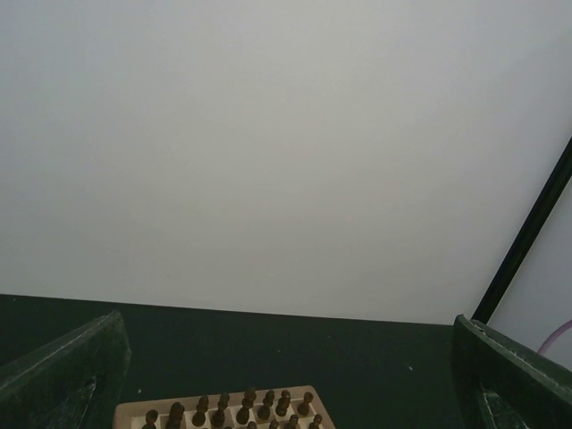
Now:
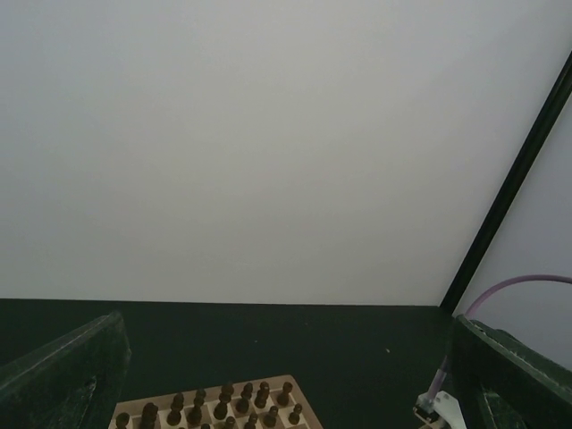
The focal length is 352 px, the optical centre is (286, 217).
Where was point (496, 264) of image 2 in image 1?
[527, 285]
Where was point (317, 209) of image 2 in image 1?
[343, 224]
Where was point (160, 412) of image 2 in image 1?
[186, 412]
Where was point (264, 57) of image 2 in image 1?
[295, 78]
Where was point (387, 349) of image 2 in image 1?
[410, 366]
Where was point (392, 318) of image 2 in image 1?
[416, 336]
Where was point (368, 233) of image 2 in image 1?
[393, 249]
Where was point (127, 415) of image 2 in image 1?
[156, 412]
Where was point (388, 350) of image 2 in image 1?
[411, 368]
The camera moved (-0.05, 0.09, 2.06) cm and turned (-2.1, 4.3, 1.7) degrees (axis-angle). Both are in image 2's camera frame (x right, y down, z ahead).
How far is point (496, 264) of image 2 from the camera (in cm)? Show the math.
In image 1: (527, 285)
Lens distortion: small
Without the rotation = (527, 285) rotated by (2.1, -4.3, -1.7) degrees = (490, 262)
Disparity in x = 490 - 496 = -6 px, too small to triangulate
Depth by eye ≈ 91.1 cm
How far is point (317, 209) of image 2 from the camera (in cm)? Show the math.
In image 1: (343, 224)
Lens distortion: small
Without the rotation = (343, 224) rotated by (2.1, -4.3, -1.7) degrees = (316, 210)
Disparity in x = 316 - 317 = -1 px, too small to triangulate
Depth by eye ≈ 72.8 cm
